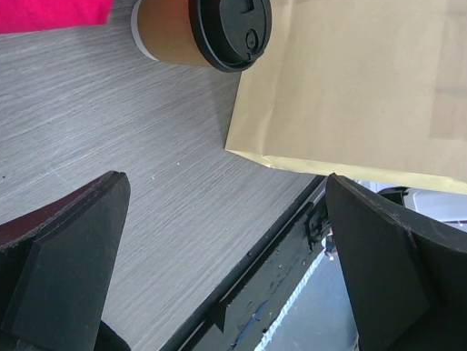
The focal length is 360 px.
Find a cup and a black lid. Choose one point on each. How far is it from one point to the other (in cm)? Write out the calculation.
Cup: pixel (208, 18), depth: about 25.0 cm
Black lid: pixel (230, 10), depth: about 25.7 cm
Gap across the image: about 1.7 cm
Depth gap = 25.7 - 25.0 = 0.7 cm
Straight-line distance = sqrt(gap across the image^2 + depth gap^2) = sqrt(1.7^2 + 0.7^2) = 1.8 cm
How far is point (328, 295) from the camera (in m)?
0.73
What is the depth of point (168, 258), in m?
0.37
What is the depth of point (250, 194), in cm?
48.1
